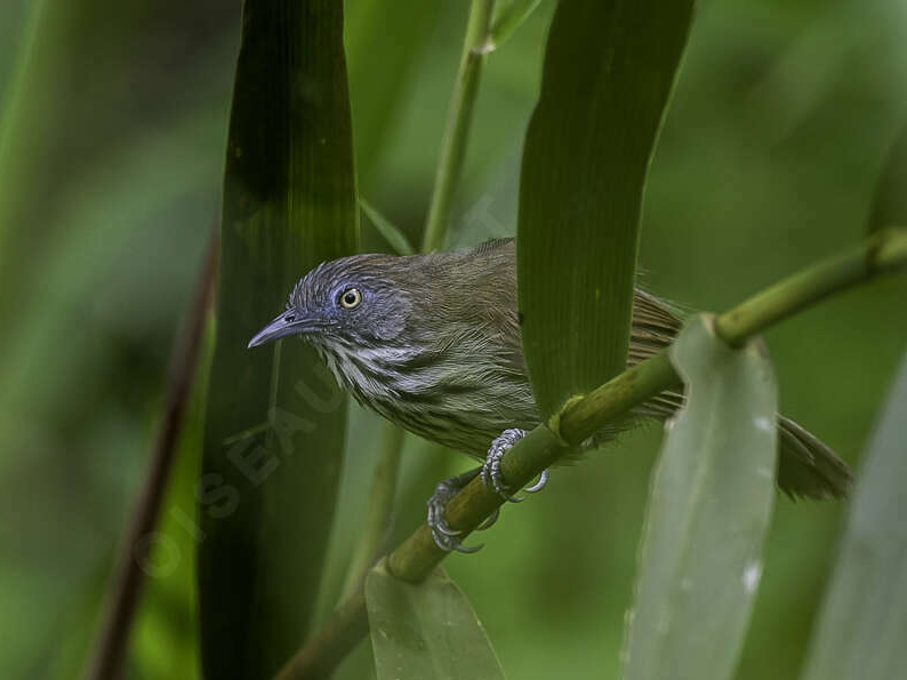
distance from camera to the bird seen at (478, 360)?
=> 491 millimetres or so.
